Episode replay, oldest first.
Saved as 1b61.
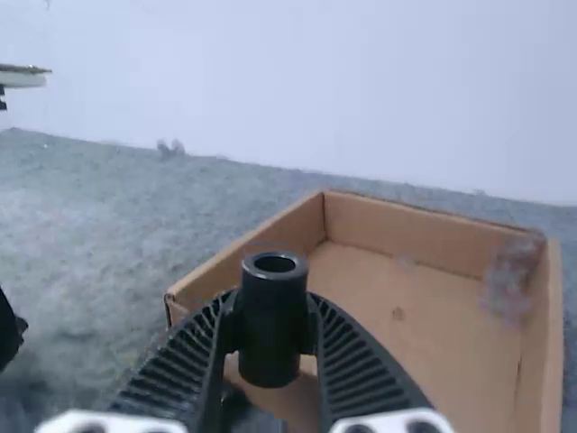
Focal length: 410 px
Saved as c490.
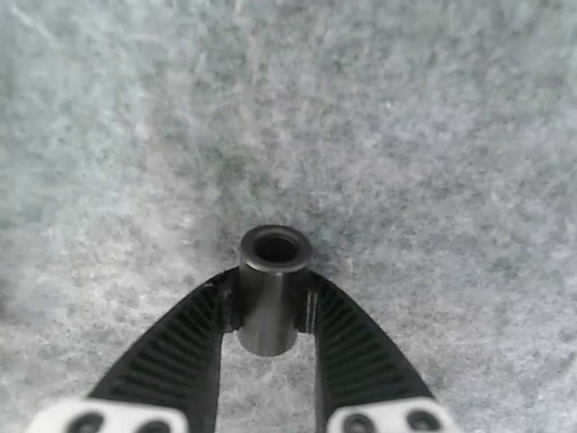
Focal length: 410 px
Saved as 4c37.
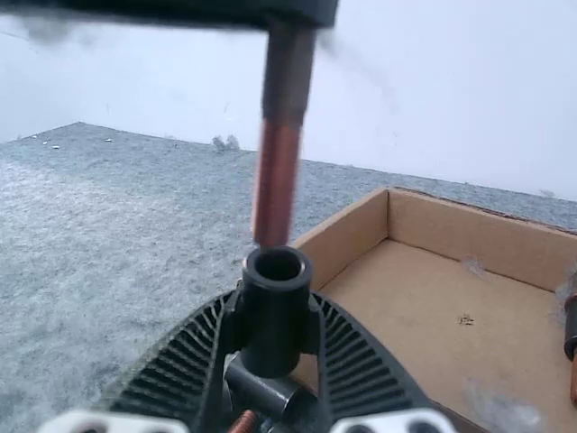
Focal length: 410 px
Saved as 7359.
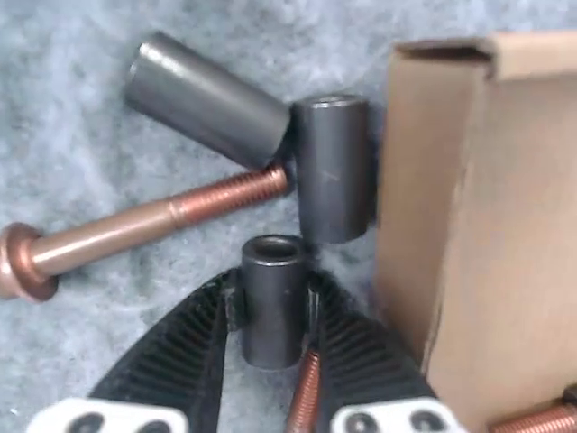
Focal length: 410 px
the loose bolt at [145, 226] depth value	11.2 centimetres
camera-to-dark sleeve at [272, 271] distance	10.5 centimetres
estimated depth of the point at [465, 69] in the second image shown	9.7 centimetres
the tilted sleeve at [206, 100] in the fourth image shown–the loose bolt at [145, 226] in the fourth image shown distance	3.9 centimetres
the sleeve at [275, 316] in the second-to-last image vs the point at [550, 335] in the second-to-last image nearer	the sleeve at [275, 316] in the second-to-last image
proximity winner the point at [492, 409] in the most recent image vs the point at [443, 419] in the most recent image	the point at [443, 419] in the most recent image
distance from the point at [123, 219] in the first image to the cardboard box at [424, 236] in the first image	24.5 centimetres
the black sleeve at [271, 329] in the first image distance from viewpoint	10.9 centimetres
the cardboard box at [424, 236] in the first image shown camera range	27.0 centimetres
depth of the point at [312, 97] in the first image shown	42.3 centimetres
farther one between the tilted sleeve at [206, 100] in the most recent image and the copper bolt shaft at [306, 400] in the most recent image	the copper bolt shaft
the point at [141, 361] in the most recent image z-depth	8.8 centimetres
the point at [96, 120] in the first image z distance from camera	53.7 centimetres
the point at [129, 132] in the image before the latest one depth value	58.8 centimetres
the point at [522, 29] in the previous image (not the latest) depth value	33.9 centimetres
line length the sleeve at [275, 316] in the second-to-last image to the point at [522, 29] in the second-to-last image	35.3 centimetres
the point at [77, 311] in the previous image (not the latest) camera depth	24.5 centimetres
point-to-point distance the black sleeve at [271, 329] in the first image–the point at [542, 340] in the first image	12.9 centimetres
